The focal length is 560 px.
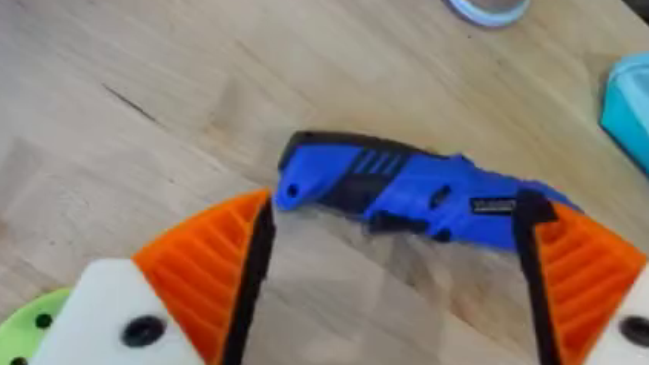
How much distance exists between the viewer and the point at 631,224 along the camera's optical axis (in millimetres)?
409

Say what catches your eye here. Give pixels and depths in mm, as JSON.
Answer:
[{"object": "blue screwdriver", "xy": [413, 195], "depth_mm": 296}]

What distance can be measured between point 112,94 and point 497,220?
217mm

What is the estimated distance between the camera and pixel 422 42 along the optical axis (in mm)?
376

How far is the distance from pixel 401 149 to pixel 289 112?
7.2cm

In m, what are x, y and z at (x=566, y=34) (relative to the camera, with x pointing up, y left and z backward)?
(0.117, -0.191, -0.425)

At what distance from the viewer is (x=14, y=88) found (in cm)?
28.7

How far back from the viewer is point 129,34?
1.021 feet

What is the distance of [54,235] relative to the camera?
0.28m

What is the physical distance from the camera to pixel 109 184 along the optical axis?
0.961 feet

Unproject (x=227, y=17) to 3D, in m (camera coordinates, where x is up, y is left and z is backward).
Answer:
(0.095, 0.055, -0.332)

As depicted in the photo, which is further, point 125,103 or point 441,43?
point 441,43

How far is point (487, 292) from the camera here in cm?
35.5

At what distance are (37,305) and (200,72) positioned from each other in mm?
142

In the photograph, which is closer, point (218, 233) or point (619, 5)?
point (218, 233)

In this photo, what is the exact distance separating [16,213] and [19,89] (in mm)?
61

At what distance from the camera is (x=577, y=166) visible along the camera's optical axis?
402 millimetres

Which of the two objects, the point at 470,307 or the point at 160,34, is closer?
the point at 160,34
